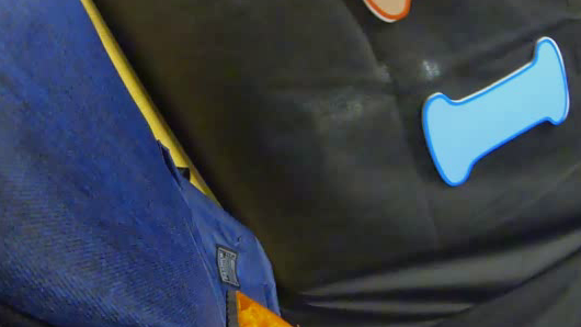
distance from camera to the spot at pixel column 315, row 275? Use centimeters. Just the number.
60

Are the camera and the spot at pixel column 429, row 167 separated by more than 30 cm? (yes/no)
yes

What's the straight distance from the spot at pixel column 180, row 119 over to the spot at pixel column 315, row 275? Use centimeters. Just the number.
38

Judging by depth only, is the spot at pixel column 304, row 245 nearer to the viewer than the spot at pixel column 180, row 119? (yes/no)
no

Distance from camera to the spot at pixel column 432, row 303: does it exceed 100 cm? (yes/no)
no

